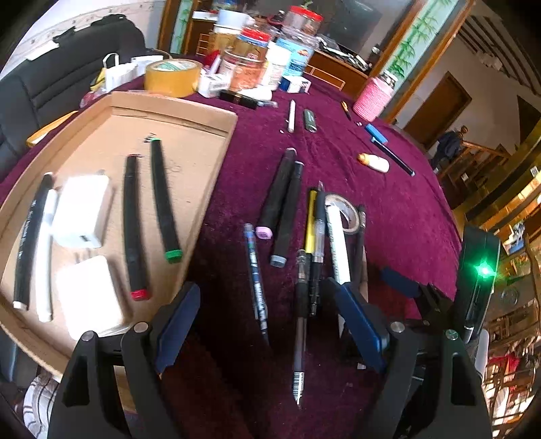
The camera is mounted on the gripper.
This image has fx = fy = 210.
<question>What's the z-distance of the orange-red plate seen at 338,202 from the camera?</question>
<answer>no orange-red plate visible</answer>
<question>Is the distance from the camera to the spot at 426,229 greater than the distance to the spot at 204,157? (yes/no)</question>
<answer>yes</answer>
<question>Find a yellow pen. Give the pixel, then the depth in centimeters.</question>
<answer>310,220, 22.3 cm</answer>
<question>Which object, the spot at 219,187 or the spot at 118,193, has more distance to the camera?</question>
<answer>the spot at 219,187</answer>
